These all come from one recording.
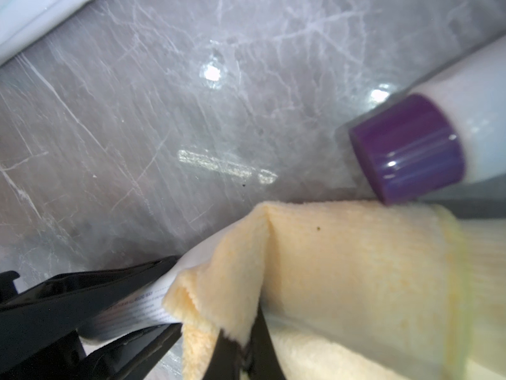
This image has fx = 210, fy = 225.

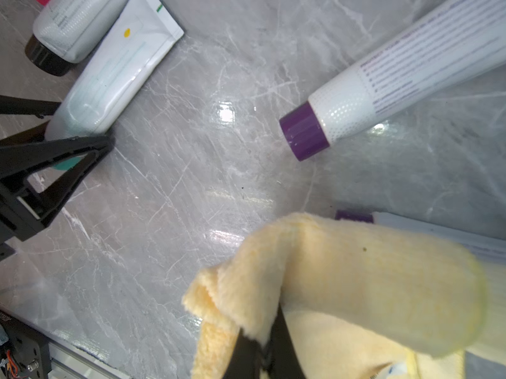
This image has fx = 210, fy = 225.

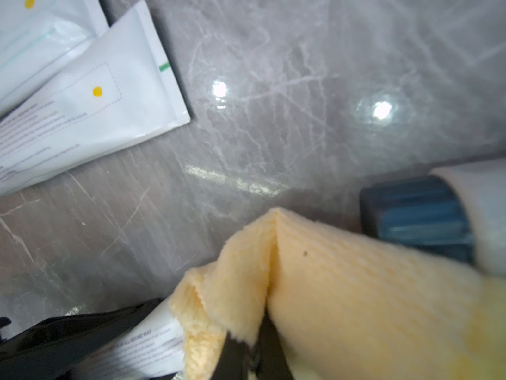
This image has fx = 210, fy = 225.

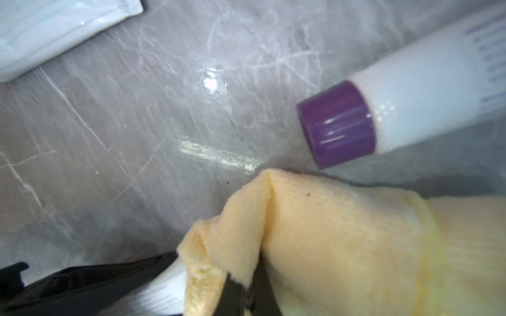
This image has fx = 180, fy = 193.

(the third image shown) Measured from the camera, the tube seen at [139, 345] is 11.7cm away.
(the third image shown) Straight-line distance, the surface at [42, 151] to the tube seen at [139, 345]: 10.9cm.
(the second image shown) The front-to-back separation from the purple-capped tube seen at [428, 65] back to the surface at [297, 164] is 5.4cm.
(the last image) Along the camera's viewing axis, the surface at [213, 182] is 10.8cm out.
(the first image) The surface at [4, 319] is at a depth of 7.9cm.
